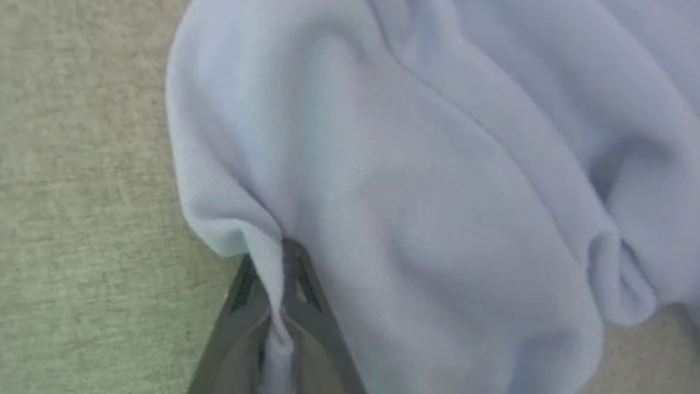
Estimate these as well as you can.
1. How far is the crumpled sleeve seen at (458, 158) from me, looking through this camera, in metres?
Approximately 0.101 metres.
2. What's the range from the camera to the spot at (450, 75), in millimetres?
Approximately 101 millimetres.
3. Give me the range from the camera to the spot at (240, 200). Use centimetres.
Approximately 8.4 centimetres.
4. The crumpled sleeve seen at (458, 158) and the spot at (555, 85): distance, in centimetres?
Approximately 3.5 centimetres.
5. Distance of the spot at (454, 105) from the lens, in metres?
Approximately 0.102 metres.
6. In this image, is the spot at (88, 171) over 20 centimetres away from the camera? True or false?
False.
